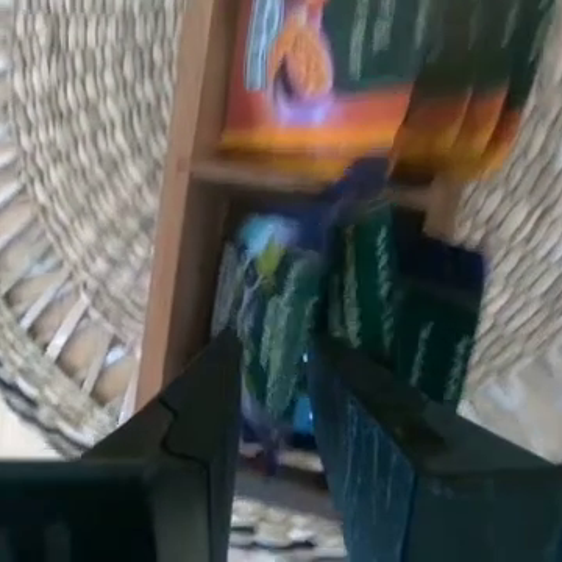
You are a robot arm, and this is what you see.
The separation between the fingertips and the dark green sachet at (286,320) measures 0.7 inches.
